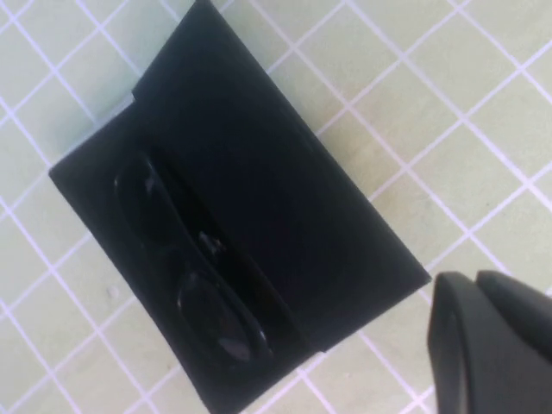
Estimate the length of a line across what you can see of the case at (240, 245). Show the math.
Real span ≈ 16.1 cm
Edges: (129, 106), (325, 351)
Span in pixels = √((325 - 129)² + (351 - 106)²) = 314 px
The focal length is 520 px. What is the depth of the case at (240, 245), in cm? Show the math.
Distance from the camera = focal length × real span / span in pixels = 520 × 16.1 / 314 = 26.7 cm
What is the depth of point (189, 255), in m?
0.271
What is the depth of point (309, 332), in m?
0.250
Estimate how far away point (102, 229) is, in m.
0.278
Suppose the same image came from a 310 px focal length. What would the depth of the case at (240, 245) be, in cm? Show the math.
Distance from the camera = focal length × real span / span in pixels = 310 × 16.1 / 314 = 15.9 cm
